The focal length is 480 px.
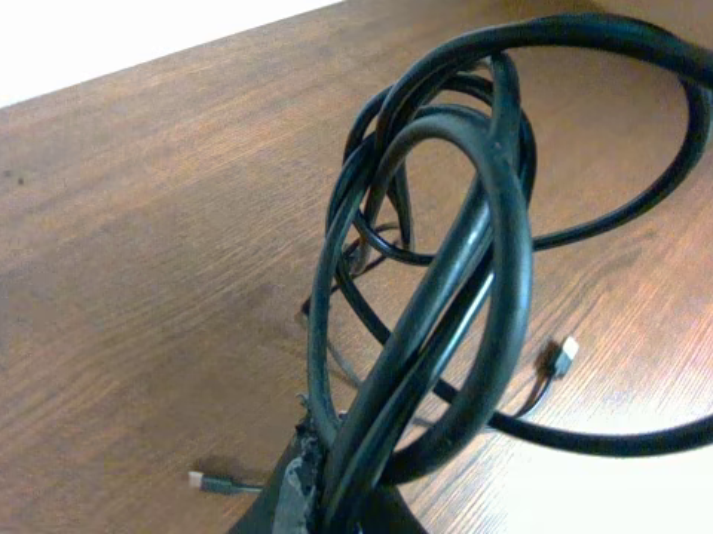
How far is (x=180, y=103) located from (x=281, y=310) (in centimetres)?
21.7

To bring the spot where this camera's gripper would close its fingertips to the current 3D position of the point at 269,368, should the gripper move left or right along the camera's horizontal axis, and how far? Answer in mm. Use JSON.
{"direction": "left", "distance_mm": 50}

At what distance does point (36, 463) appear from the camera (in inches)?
9.41

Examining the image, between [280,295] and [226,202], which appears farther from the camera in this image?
[226,202]

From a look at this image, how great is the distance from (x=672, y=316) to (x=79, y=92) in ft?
1.686

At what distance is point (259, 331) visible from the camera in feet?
1.003

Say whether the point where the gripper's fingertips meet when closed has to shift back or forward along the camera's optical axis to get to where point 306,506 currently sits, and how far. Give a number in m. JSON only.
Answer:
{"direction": "back", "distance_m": 0.034}

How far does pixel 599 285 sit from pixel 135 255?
349 millimetres

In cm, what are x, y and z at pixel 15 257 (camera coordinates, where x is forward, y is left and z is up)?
(29.9, 21.7, 0.6)

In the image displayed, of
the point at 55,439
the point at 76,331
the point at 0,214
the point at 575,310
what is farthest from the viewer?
the point at 575,310

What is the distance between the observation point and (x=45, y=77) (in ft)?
1.229

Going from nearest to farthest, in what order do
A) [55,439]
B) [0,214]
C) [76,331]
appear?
[55,439]
[76,331]
[0,214]

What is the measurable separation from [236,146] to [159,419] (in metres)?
0.225

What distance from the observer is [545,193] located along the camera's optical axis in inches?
17.33

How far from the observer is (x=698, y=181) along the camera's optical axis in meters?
0.500

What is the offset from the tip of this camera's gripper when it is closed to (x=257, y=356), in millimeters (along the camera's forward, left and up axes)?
(202, 57, -22)

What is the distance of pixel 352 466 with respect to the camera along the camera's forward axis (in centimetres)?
7.1

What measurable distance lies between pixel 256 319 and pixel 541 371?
19.6 centimetres

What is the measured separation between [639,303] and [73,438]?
40.5 centimetres

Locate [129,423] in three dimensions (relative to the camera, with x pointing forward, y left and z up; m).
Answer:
(0.259, 0.124, -0.086)

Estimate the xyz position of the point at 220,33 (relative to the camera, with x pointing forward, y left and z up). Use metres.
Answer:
(0.468, 0.134, 0.230)

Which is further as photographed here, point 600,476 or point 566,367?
point 566,367

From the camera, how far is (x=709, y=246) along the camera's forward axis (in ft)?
1.462

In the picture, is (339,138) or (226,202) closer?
(226,202)

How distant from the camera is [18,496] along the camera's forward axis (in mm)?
230

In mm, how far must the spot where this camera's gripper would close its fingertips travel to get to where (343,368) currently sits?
211

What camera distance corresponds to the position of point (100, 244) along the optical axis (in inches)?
12.46
